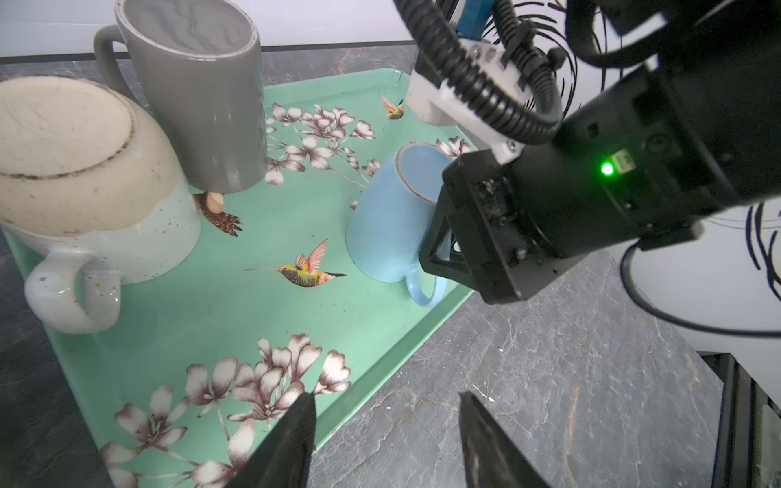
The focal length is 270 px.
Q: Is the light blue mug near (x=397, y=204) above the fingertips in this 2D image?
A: Yes.
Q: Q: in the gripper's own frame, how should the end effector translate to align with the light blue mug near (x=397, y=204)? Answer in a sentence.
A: Lining up the fingers on the light blue mug near (x=397, y=204) means moving them 0.9 centimeters right and 2.6 centimeters up.
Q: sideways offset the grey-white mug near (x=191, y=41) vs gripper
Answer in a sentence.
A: In the left-right direction, the grey-white mug near (x=191, y=41) is displaced from the claw by 11.7 centimeters left.
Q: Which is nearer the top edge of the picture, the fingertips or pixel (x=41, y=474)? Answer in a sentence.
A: The fingertips are nearer the top of the picture than pixel (x=41, y=474).
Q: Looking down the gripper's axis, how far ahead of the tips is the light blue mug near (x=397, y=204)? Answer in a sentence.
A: In the gripper's forward direction, the gap from the tips to the light blue mug near (x=397, y=204) measures 12.7 centimeters.
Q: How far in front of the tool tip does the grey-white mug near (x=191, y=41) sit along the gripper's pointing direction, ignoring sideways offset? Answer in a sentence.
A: Along the tool axis, the grey-white mug near (x=191, y=41) sits beyond the tool tip by 14.2 centimeters.
